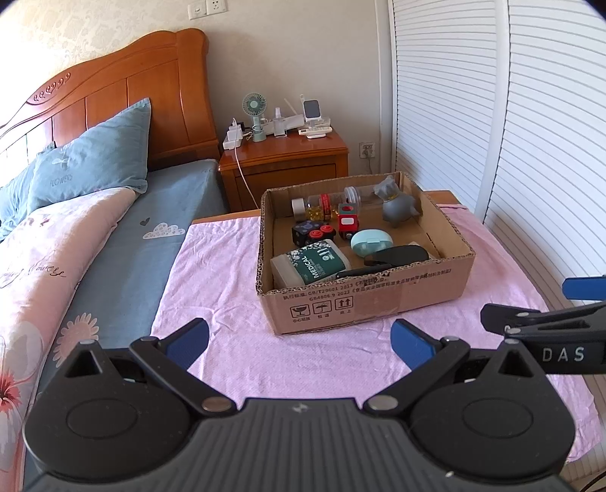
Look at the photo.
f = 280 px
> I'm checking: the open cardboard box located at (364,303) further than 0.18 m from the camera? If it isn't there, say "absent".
yes
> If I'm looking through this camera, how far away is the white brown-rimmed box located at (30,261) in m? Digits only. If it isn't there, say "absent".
absent
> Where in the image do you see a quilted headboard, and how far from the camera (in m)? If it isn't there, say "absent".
absent
